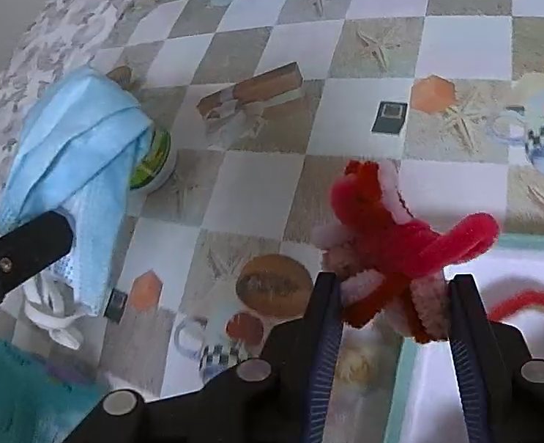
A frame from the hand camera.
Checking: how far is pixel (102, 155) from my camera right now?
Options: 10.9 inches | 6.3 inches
6.3 inches

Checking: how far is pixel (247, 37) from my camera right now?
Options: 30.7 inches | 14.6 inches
14.6 inches

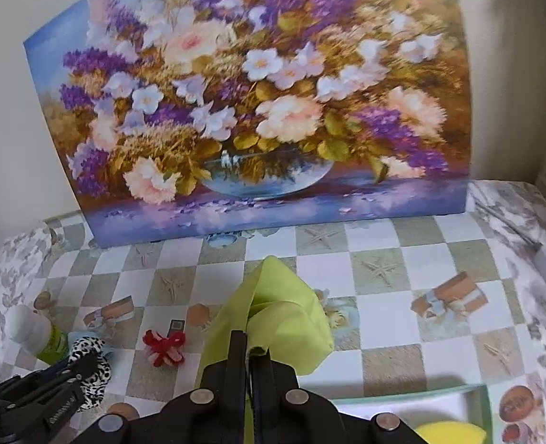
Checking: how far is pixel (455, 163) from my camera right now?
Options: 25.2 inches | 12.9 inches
12.9 inches

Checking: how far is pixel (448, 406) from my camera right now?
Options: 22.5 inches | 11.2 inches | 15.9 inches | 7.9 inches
7.9 inches

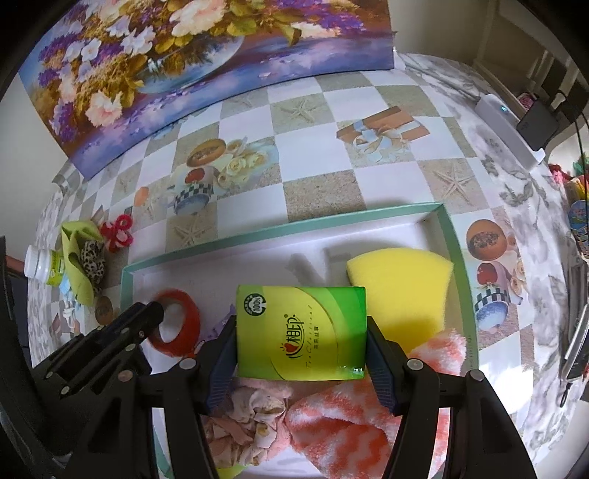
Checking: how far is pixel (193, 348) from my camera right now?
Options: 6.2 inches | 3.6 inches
6.2 inches

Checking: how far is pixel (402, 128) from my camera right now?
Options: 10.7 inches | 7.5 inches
7.5 inches

